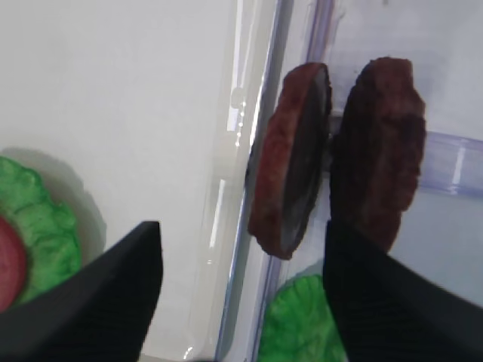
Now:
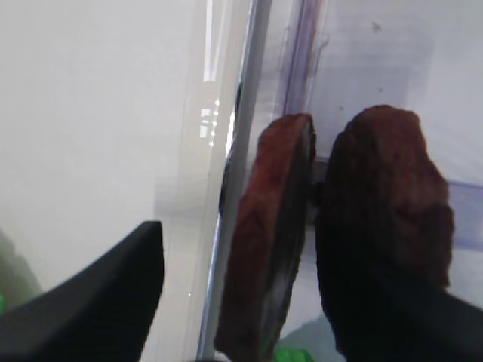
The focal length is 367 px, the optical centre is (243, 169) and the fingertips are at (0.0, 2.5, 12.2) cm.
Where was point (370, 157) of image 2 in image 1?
[370, 94]
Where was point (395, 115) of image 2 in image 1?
[392, 61]
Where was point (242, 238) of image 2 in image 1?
[269, 145]
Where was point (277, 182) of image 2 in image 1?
[296, 103]
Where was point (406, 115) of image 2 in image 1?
[401, 60]
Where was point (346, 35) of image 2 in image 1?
[360, 9]
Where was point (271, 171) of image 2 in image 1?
[292, 95]
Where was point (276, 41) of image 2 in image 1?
[301, 14]
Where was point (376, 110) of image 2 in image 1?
[378, 60]
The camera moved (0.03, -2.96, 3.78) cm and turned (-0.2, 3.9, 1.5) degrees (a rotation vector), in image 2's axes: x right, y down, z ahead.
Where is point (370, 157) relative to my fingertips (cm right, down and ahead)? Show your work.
Same point in image 1: (370, 94)
Lens distortion: small
Corrected for the turn = (370, 94) rotated by (0.2, -3.9, -1.5) degrees = (341, 91)
Parallax in y = 91 - 157 = -66 px
Pixels from centre = 91 - 169 = -78 px
Depth = (focal length * move down - pixels from centre * move ahead) / parallax = (367 * (-2.96) - (-78) * 3.78) / (-66) = (-1086.32 - (-294.84)) / (-66) = -791.48 / (-66) = 12.0 cm
Right of the camera = (x - centre x) * depth / focal length = (370 - 243) * 12.0 / 367 = 4.2 cm
Down from the camera = (y - centre y) * depth / focal length = (157 - 169) * 12.0 / 367 = -0.4 cm
Offset = (right, down, depth) - fingertips = (4.2, -0.4, 12.0) - (0.0, 2.5, 12.2) = (4.2, -2.9, -0.2) cm
Is that point where the fingertips would close? no
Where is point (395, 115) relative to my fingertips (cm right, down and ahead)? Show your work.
Same point in image 1: (392, 61)
Lens distortion: small
Corrected for the turn = (392, 61) rotated by (0.2, -3.9, -1.5) degrees = (361, 59)
Parallax in y = 59 - 115 = -56 px
Pixels from centre = 59 - 169 = -110 px
Depth = (focal length * move down - pixels from centre * move ahead) / parallax = (367 * (-2.96) - (-110) * 3.78) / (-56) = (-1086.32 - (-415.8)) / (-56) = -670.52 / (-56) = 12.0 cm
Right of the camera = (x - centre x) * depth / focal length = (395 - 243) * 12.0 / 367 = 5.0 cm
Down from the camera = (y - centre y) * depth / focal length = (115 - 169) * 12.0 / 367 = -1.8 cm
Offset = (right, down, depth) - fingertips = (5.0, -1.8, 12.0) - (0.0, 2.5, 12.2) = (5.0, -4.3, -0.2) cm
Is that point where the fingertips would close? no
